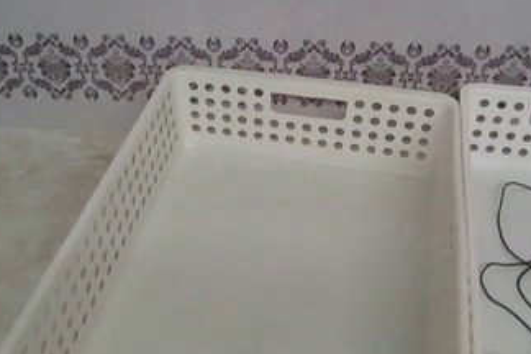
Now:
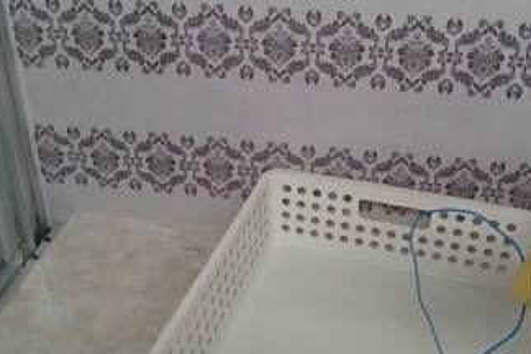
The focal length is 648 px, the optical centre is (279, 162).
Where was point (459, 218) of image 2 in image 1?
[376, 107]
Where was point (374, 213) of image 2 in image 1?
[288, 107]
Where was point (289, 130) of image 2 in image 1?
[191, 22]
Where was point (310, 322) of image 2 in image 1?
[225, 225]
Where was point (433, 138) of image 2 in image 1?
[345, 22]
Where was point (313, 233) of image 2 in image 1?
[226, 132]
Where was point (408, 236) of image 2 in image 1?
[325, 129]
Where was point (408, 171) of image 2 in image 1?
[322, 59]
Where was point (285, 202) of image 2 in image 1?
[193, 101]
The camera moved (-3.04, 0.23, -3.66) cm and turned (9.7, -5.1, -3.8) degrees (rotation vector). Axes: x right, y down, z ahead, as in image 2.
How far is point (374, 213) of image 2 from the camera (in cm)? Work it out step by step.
Match in image 1: (288, 107)
Lens distortion: small
Without the rotation = (288, 107) rotated by (-9.7, 5.1, 3.8) degrees = (346, 220)
Shift in x = 346 − 374 = -28 px
Pixels from centre = 346 − 279 = 67 px
Depth = (focal length × move right − pixels from centre × move ahead) / shift = (648 × (-3.04) − 67 × (-3.66)) / (-28) = (-1969.92 − (-245.22)) / (-28) = -1724.7 / (-28) = 61.6 cm
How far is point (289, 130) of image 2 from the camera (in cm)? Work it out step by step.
Match in image 1: (191, 22)
Lens distortion: small
Without the rotation = (191, 22) rotated by (-9.7, 5.1, 3.8) degrees = (256, 131)
Shift in x = 256 − 289 = -33 px
Pixels from centre = 256 − 279 = -23 px
Depth = (focal length × move right − pixels from centre × move ahead) / shift = (648 × (-3.04) − (-23) × (-3.66)) / (-33) = (-1969.92 − 84.18) / (-33) = -2054.1 / (-33) = 62.2 cm
